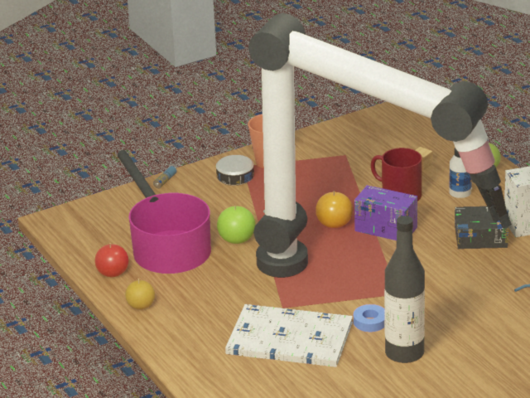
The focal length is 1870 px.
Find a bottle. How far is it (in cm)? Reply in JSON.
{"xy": [404, 298], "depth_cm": 352.6}
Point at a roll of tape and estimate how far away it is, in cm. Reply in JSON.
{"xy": [368, 322], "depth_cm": 368.9}
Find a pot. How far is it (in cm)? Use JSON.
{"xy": [167, 227], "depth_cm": 403.1}
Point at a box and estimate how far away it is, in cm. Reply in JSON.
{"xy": [478, 229], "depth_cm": 390.9}
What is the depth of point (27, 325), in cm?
497.6
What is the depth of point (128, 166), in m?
4.06
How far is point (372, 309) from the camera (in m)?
3.73
